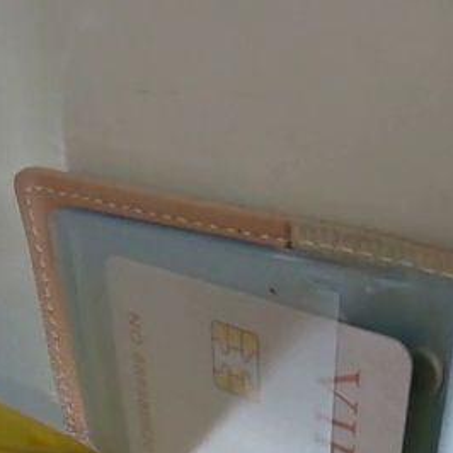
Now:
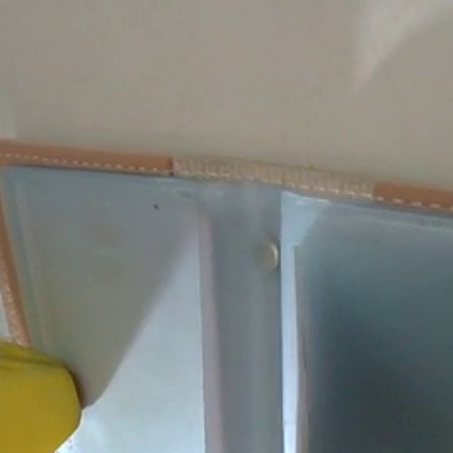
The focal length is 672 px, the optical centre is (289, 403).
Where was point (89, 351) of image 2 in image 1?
[160, 444]
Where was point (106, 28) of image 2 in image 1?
[207, 42]
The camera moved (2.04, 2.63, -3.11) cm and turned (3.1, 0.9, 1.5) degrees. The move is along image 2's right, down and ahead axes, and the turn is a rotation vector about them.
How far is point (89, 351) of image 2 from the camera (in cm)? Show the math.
In image 1: (160, 444)
Lens distortion: small
Without the rotation = (160, 444) rotated by (-3.1, -0.9, -1.5) degrees = (150, 484)
Shift in y = 484 - 351 = 133 px
Pixels from centre = 484 - 403 = 81 px
Depth = (focal length * move down - pixels from centre * move ahead) / shift = (672 * 2.63 - 81 * (-3.11)) / 133 = (1767.36 - (-251.91)) / 133 = 2019.27 / 133 = 15.2 cm
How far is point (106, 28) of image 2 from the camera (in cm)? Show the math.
In image 1: (207, 42)
Lens distortion: too large to triangulate
Estimated depth: about 12.4 cm
